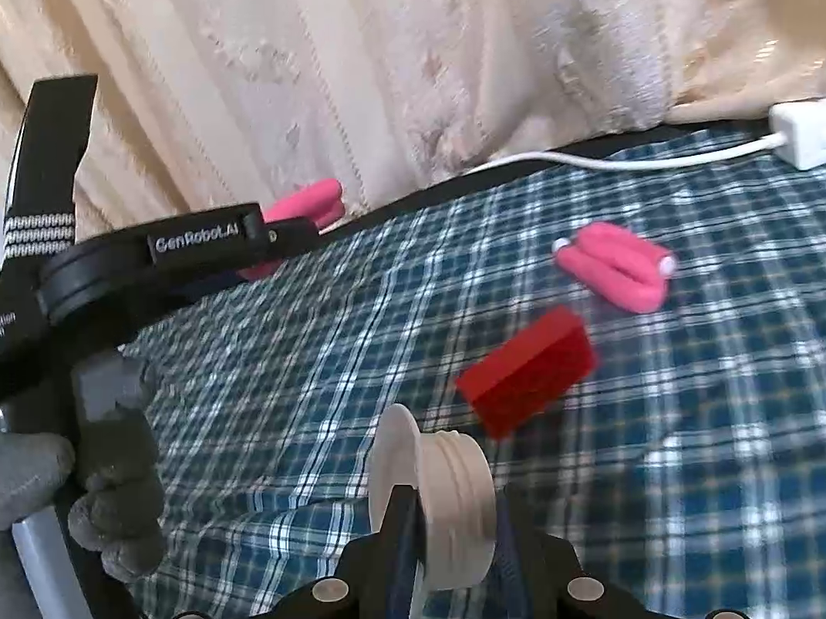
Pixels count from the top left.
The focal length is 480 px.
<question>How much does the red block measure along its longest side?
1) 0.044 m
2) 0.063 m
3) 0.030 m</question>
<answer>2</answer>
<question>Estimate the camera's range to the red block.
1) 0.210 m
2) 0.109 m</question>
<answer>1</answer>
<question>The red block less wide than 0.02 m?
1) Yes
2) No</question>
<answer>2</answer>
<question>Which is at a greater distance from the camera, the plaid cloth or the white spool?
1) the plaid cloth
2) the white spool</question>
<answer>1</answer>
